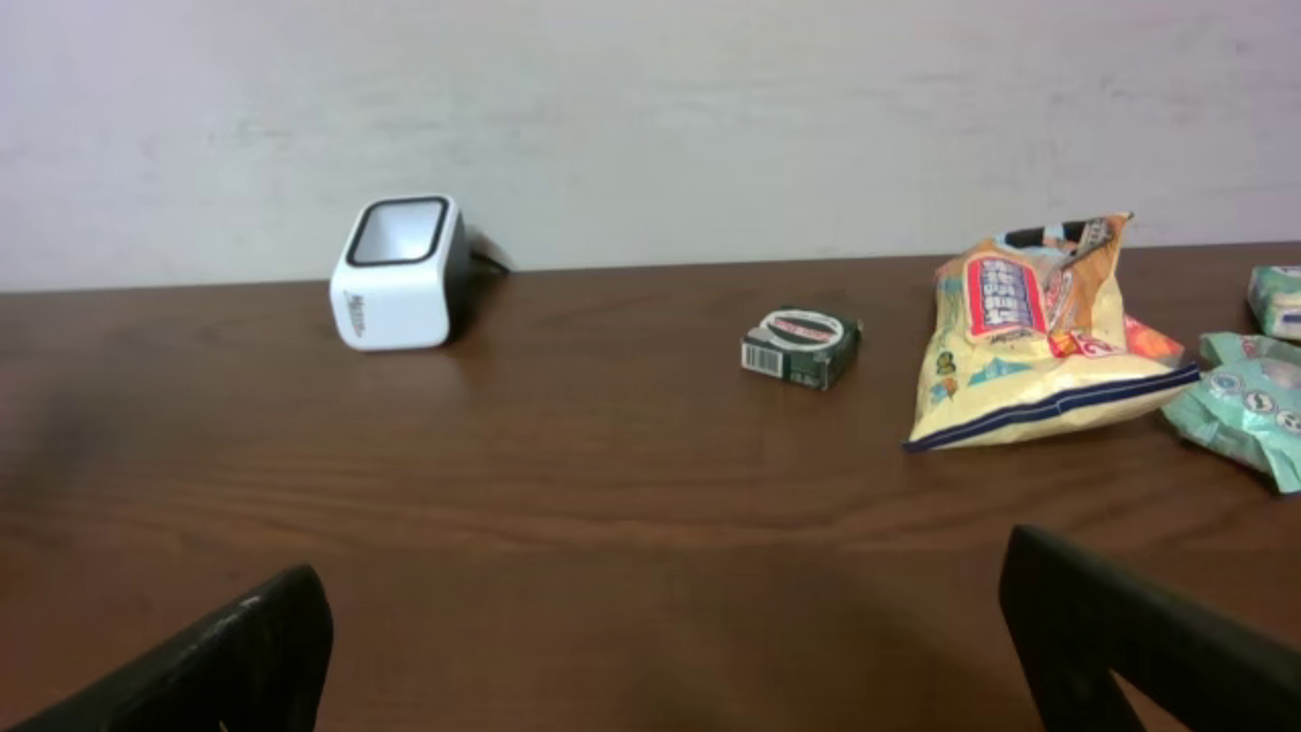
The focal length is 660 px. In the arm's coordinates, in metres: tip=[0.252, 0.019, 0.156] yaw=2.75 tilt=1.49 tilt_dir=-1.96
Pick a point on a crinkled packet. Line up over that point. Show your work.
Crinkled packet: at (1234, 413)
Spot straight below the gripper: below the picture
Error right in the picture ≈ 0.291 m
Error up in the picture ≈ 0.211 m
Picture right, in the arm's axes = (cos(yaw), sin(yaw)) = (cos(2.75), sin(2.75)) = (-0.924, 0.382)
Picture up, in the arm's axes = (-sin(yaw), cos(yaw)) = (-0.382, -0.924)
Move = error right × picture right + error up × picture up = 0.291 × (-0.924, 0.382) + 0.211 × (-0.382, -0.924) = (-0.349, -0.084) m
Target = tip + move = (0.252, 0.019) + (-0.349, -0.084) = (-0.097, -0.065) m
Distance to move = √((-0.349)² + (-0.084)²) = 0.359 m
Lined up before the move (within 0.02 m)? 0.359 ≥ 0.02, so no
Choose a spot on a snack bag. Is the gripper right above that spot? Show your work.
Snack bag: at (1041, 367)
Spot straight below the gripper: below the picture
Error right in the picture ≈ 0.205 m
Error up in the picture ≈ 0.238 m
Picture right, in the arm's axes = (cos(yaw), sin(yaw)) = (cos(2.75), sin(2.75)) = (-0.924, 0.382)
Picture up, in the arm's axes = (-sin(yaw), cos(yaw)) = (-0.382, -0.924)
Move = error right × picture right + error up × picture up = 0.205 × (-0.924, 0.382) + 0.238 × (-0.382, -0.924) = (-0.280, -0.142) m
Target = tip + move = (0.252, 0.019) + (-0.280, -0.142) = (-0.028, -0.123) m
Distance to move = √((-0.280)² + (-0.142)²) = 0.314 m
Lined up (within 0.02 m)? 0.314 ≥ 0.02, so no
